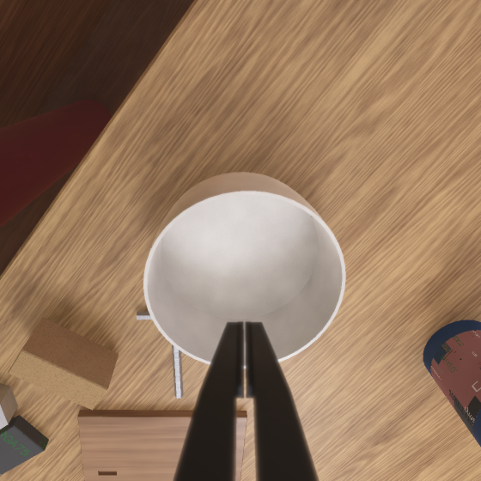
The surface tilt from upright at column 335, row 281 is 1 degree.
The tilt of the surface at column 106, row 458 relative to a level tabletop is 0 degrees.
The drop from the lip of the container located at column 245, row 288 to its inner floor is 2.1 inches.
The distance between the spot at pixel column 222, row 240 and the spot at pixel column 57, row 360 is 5.8 inches.
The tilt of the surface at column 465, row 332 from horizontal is 89 degrees.
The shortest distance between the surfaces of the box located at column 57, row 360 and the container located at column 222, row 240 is 2.9 inches.
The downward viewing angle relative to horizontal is 66 degrees.
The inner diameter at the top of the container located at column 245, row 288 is 4.9 inches.
